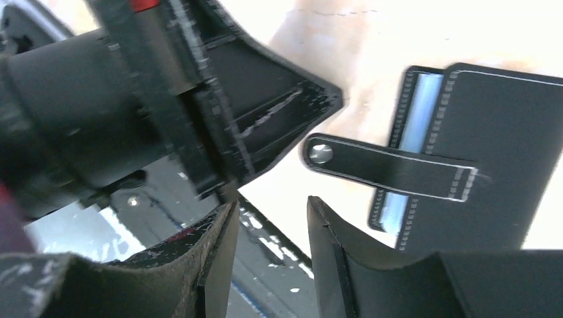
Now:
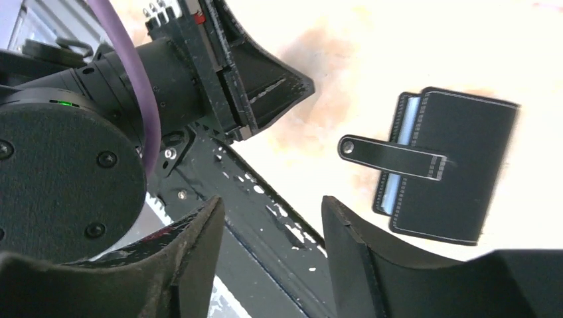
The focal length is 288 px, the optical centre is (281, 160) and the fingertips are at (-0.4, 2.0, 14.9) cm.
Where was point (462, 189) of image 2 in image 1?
[498, 214]
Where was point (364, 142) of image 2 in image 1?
[349, 146]
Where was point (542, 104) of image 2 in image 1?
out of view
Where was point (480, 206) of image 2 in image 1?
[518, 231]
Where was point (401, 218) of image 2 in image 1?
[410, 248]
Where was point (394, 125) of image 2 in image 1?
[397, 119]
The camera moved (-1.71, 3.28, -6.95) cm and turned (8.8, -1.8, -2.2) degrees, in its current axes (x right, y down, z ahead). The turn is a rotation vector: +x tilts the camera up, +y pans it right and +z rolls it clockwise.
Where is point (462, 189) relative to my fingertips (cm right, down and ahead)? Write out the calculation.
In image 1: (498, 214)
Lens distortion: small
Without the rotation = (498, 214) rotated by (-8.8, 1.8, 2.2) degrees = (520, 273)
Parallax in y = 273 - 189 = 84 px
Pixels from centre = 273 - 160 = 113 px
Depth = (focal length × move down - pixels from centre × move ahead) / parallax = (288 × 3.28 - 113 × (-6.95)) / 84 = (944.64 - (-785.35)) / 84 = 1729.99 / 84 = 20.6 cm
Right of the camera ≈ 13.1 cm
Down from the camera ≈ 2.1 cm
From the fingertips = (right, down, depth) - fingertips = (13.1, 2.1, 20.6) - (-0.4, 2.0, 14.9) = (13.5, 0.1, 5.7) cm
Would the fingertips close on that exact spot? no
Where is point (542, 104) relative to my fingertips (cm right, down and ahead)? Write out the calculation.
In image 1: out of view, so can't triangulate
Estimated depth ≈ 20.0 cm
Right of the camera ≈ 18.4 cm
Down from the camera ≈ -4.0 cm
From the fingertips = (right, down, depth) - fingertips = (18.4, -4.0, 20.0) - (-0.4, 2.0, 14.9) = (18.8, -6.0, 5.1) cm
Would the fingertips close on that exact spot? no
